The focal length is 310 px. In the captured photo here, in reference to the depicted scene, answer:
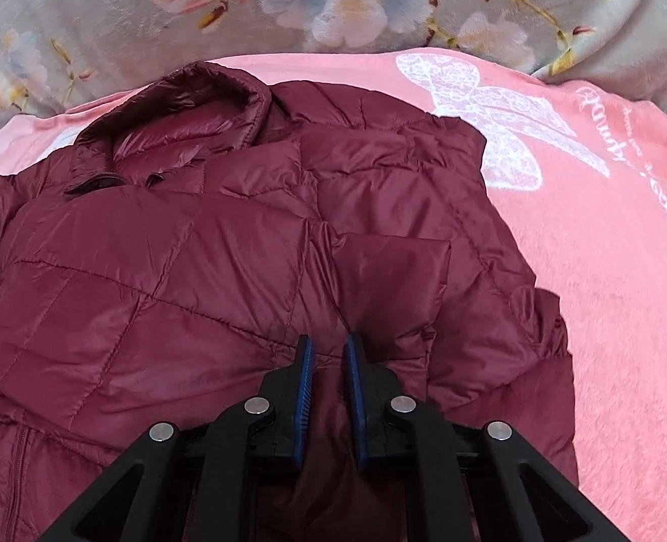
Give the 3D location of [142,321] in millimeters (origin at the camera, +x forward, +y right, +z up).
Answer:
(117, -83, -22)

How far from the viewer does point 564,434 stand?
0.079 metres

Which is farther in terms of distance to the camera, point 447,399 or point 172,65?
point 172,65

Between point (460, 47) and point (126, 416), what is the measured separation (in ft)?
1.719

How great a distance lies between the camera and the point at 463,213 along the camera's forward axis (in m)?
0.137

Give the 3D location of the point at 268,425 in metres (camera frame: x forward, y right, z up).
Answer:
(0.071, -0.016, -0.039)

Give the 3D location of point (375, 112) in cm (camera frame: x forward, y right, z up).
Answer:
(21.6, 3.2, 12.1)

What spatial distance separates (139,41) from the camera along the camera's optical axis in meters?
0.295

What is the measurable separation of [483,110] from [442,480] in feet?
1.058

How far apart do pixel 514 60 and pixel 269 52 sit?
0.363 m

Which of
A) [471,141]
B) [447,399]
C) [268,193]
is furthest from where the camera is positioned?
[471,141]

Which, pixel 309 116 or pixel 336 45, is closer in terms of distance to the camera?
pixel 309 116

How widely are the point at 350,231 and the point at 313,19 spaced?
0.367 metres

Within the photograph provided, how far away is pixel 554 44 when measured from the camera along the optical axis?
0.278m

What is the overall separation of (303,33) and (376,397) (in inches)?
17.63

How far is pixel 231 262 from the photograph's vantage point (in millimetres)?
130

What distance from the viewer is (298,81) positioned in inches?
9.40

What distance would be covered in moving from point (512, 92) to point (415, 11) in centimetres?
16.7

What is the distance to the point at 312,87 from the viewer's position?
23.1 cm

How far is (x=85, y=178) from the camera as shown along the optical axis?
0.208m

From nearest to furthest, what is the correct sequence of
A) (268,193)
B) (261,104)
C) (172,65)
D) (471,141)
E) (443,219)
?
1. (443,219)
2. (268,193)
3. (471,141)
4. (261,104)
5. (172,65)

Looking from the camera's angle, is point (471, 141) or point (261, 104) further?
point (261, 104)

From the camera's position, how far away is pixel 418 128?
0.192 meters
